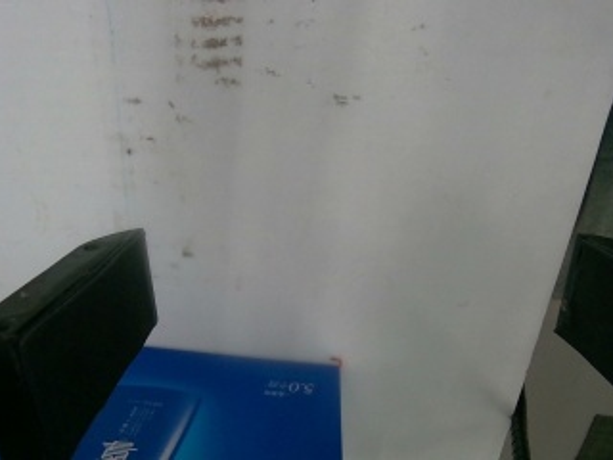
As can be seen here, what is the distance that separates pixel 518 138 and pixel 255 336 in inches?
8.73

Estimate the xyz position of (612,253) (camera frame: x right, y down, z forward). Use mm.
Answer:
(58, 5, 77)

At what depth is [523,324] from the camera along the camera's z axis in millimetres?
296

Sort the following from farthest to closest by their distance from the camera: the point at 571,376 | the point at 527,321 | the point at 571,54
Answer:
the point at 571,376 → the point at 527,321 → the point at 571,54

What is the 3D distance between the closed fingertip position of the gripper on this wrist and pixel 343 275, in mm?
178

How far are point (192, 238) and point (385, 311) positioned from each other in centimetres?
14.5

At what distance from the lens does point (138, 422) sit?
0.810ft

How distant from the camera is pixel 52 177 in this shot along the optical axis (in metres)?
0.27

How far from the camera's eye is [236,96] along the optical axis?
0.25 metres

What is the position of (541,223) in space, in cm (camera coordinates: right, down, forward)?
(15.5, -0.4, 27.0)

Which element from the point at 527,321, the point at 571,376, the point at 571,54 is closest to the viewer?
the point at 571,54

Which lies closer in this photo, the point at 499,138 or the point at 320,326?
the point at 499,138

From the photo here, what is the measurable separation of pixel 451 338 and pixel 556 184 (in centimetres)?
12.7

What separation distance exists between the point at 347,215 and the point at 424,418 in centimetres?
18.1

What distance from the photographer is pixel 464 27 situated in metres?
0.23

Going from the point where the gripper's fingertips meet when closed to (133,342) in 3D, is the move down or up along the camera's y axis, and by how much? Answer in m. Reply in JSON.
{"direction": "down", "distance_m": 0.017}

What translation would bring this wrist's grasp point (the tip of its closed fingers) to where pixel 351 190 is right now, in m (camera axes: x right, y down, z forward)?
(0.017, -0.032, 0.155)

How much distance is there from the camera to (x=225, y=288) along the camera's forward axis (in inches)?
11.58

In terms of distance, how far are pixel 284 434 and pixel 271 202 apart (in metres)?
0.14

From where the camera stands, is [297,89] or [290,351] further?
[290,351]

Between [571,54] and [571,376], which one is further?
[571,376]

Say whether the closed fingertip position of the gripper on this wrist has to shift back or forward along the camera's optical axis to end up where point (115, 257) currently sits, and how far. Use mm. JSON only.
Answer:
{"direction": "back", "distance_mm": 32}

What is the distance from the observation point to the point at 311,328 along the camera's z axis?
303 mm

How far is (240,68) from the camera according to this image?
245mm

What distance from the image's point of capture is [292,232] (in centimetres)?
27.8

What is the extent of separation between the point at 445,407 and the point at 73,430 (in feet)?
1.02

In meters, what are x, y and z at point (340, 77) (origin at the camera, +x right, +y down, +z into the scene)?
(0.020, -0.090, 0.245)
